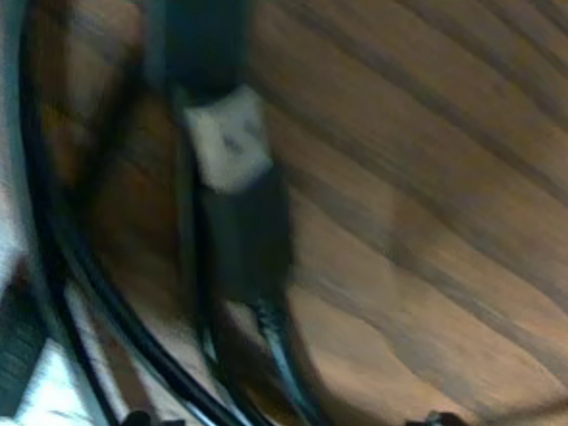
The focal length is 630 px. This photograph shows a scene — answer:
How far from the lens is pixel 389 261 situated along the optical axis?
121mm

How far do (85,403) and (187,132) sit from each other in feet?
0.173

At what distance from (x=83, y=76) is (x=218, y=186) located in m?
0.028

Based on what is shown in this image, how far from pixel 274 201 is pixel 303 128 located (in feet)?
0.054

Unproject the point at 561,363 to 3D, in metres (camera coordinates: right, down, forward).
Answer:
(0.062, 0.034, 0.138)

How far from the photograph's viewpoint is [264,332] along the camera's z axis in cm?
11.4

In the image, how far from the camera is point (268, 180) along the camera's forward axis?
0.099m

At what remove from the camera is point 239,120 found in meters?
0.094

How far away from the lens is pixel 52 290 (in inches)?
4.07

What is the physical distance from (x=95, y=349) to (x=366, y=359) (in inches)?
2.07

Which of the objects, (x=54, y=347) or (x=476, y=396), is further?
(x=476, y=396)

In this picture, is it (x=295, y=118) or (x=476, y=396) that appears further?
(x=476, y=396)

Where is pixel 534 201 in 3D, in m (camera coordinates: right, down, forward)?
(0.051, -0.002, 0.126)

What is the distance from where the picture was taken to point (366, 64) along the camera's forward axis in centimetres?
11.0

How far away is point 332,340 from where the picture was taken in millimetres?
122

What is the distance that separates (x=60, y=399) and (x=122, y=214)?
0.036 meters

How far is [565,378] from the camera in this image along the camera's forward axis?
140 millimetres

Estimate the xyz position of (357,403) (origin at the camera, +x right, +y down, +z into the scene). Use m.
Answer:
(0.015, 0.039, 0.128)

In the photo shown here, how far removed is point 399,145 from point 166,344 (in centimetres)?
5.6

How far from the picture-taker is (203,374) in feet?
0.383

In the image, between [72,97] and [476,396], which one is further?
[476,396]
